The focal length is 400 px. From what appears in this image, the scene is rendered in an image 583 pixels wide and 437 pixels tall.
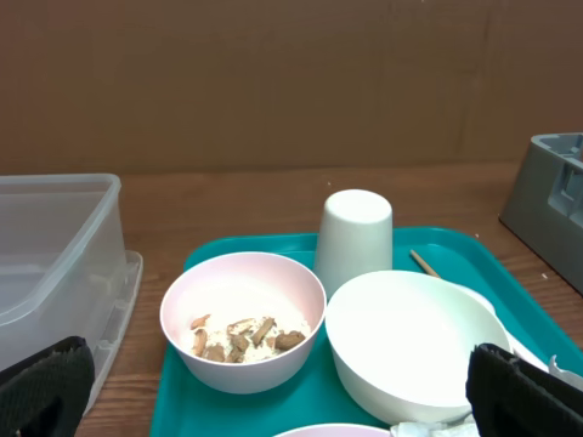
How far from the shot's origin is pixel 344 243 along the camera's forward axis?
0.330 metres

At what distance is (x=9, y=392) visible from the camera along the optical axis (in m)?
0.066

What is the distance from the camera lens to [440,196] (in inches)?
21.41

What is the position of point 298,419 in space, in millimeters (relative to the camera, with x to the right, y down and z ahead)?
(4, 131, 256)

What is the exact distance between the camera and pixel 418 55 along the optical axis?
56.2cm

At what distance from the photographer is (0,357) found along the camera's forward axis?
0.216 meters

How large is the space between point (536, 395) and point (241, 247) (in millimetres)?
358

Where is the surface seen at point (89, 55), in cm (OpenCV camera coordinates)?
(-27.2, -22.0, 52.1)

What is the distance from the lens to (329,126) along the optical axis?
0.600 meters

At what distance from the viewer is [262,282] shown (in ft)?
1.081

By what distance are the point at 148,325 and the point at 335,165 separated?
39.9cm

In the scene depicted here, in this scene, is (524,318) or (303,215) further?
(303,215)

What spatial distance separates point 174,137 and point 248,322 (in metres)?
0.375

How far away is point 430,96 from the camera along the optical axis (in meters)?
0.594

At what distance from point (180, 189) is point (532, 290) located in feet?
1.457

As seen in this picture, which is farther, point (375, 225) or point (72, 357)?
point (375, 225)

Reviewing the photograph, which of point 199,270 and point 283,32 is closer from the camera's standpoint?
point 199,270

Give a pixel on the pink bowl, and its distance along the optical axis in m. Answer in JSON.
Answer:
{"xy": [242, 334], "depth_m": 0.286}
